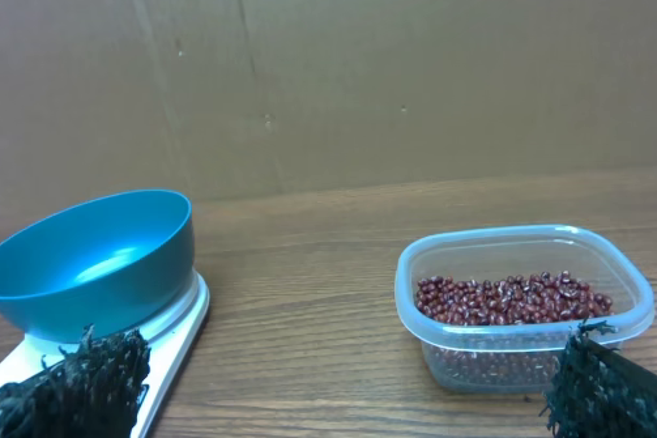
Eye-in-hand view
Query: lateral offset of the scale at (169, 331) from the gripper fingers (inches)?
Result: Left by 6.2 inches.
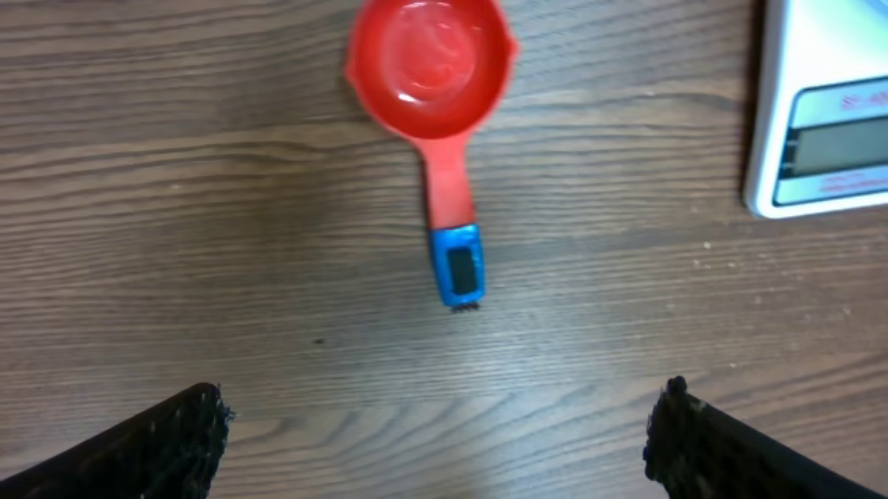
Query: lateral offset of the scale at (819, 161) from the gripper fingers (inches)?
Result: Right by 6.9 inches.
